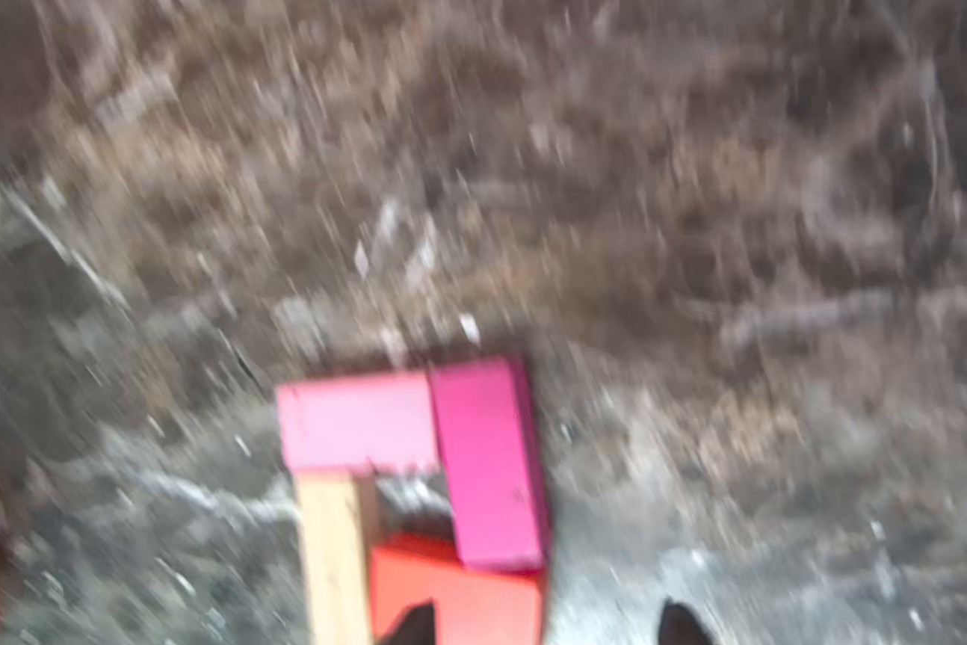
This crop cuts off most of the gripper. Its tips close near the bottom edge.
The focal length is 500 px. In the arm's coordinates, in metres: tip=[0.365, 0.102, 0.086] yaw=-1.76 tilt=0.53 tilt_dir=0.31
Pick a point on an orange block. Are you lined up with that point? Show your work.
Orange block: at (486, 607)
Going straight down, the gripper lands at: (605, 502)
Gap right in the image ≈ -0.037 m
Gap up in the image ≈ -0.030 m
Image right, in the arm's axes = (cos(yaw), sin(yaw)) = (cos(-1.76), sin(-1.76)) = (-0.188, -0.982)
Image up, in the arm's axes = (-sin(yaw), cos(yaw)) = (0.982, -0.188)
Move = gap right × image right + gap up × image up = -0.037 × (-0.188, -0.982) + (-0.030) × (0.982, -0.188) = (-0.023, 0.042) m
Target = tip + move = (0.365, 0.102) + (-0.023, 0.042) = (0.342, 0.144) m
Distance to move = √((-0.023)² + 0.042²) = 0.048 m
Lined up (within 0.02 m)? 0.048 ≥ 0.02, so no
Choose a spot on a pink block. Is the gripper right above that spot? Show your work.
Pink block: at (481, 392)
Going straight down, the gripper lands at: (605, 502)
Gap right in the image ≈ -0.038 m
Gap up in the image ≈ 0.034 m
Image right, in the arm's axes = (cos(yaw), sin(yaw)) = (cos(-1.76), sin(-1.76)) = (-0.188, -0.982)
Image up, in the arm's axes = (-sin(yaw), cos(yaw)) = (0.982, -0.188)
Move = gap right × image right + gap up × image up = -0.038 × (-0.188, -0.982) + 0.034 × (0.982, -0.188) = (0.041, 0.031) m
Target = tip + move = (0.365, 0.102) + (0.041, 0.031) = (0.406, 0.133) m
Distance to move = √(0.041² + 0.031²) = 0.051 m
Lined up (within 0.02 m)? 0.051 ≥ 0.02, so no
